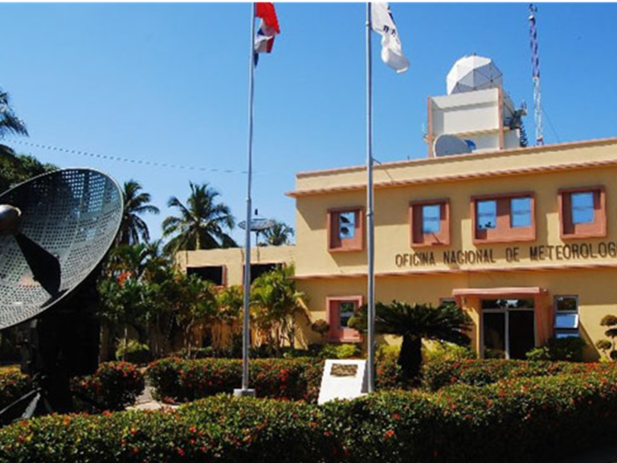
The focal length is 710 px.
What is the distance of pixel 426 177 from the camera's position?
24.8 metres

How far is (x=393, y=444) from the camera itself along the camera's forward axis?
25.0ft

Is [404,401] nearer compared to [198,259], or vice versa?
[404,401]

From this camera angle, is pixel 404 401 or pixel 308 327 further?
pixel 308 327

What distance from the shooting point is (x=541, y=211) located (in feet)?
75.2

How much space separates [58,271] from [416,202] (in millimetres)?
16909

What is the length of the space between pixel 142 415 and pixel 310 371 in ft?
31.6

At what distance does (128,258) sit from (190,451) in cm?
2525

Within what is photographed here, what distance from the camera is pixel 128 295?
1109 inches

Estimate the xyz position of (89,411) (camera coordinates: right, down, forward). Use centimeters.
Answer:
(-405, 334, 1319)

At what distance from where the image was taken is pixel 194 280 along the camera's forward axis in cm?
2956

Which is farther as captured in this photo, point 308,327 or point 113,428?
point 308,327

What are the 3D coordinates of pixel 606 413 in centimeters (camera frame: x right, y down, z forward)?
(448, 273, 1070)

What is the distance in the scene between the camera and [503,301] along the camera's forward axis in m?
23.4

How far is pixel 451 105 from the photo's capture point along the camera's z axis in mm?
38375

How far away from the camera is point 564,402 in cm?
979

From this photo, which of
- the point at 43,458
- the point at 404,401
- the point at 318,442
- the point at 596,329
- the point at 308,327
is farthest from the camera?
the point at 308,327

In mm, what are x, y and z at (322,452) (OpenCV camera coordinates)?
(134, 2095, 6770)

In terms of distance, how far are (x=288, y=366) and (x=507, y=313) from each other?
400 inches

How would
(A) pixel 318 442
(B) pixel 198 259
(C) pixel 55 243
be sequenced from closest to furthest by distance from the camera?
1. (A) pixel 318 442
2. (C) pixel 55 243
3. (B) pixel 198 259

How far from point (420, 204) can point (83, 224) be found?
54.1 feet

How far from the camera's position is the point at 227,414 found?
6781 mm

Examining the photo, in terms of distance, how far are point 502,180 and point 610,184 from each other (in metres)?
3.32
